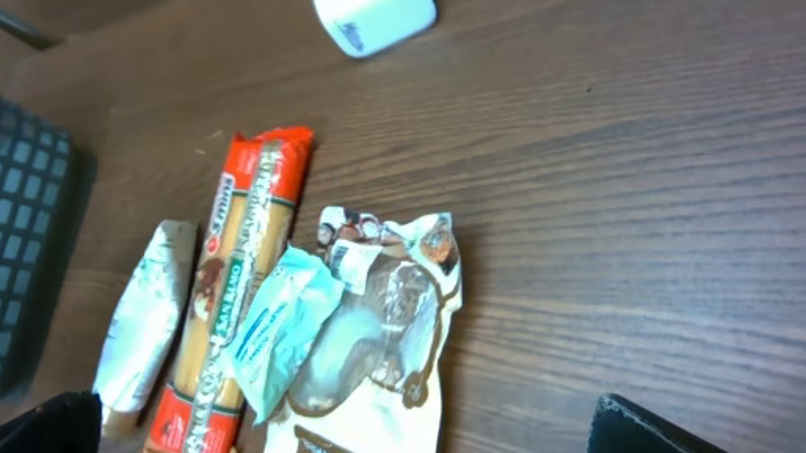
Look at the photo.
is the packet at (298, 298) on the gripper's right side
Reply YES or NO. NO
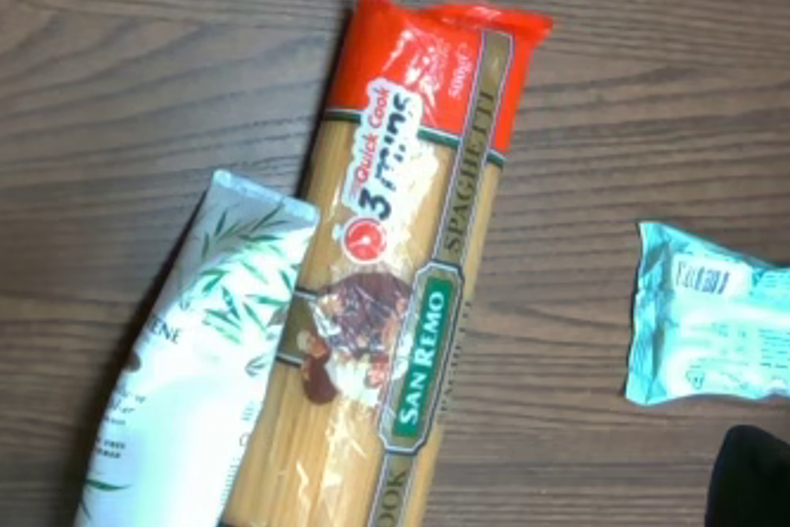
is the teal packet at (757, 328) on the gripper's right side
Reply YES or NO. YES
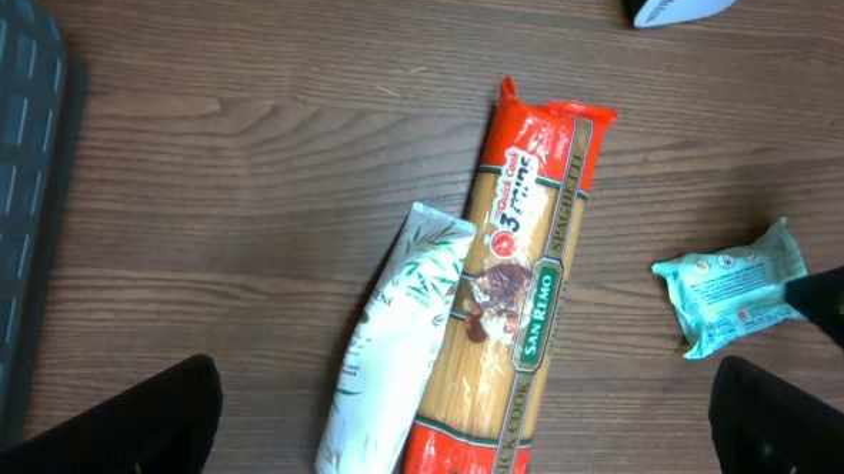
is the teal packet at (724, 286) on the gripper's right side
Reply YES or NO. YES
